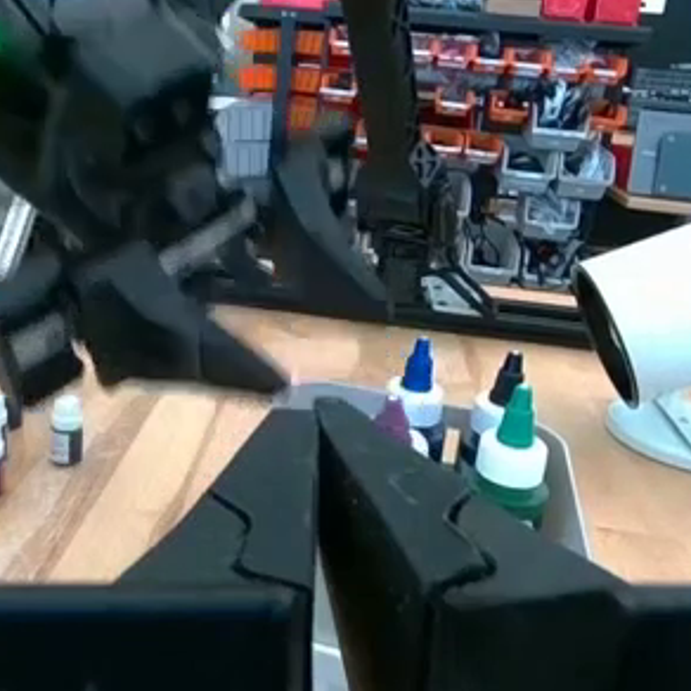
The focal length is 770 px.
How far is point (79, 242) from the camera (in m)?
0.304
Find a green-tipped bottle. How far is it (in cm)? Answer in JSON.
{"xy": [509, 453], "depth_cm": 31.0}
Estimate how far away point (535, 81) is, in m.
2.118
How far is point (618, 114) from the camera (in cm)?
213.6
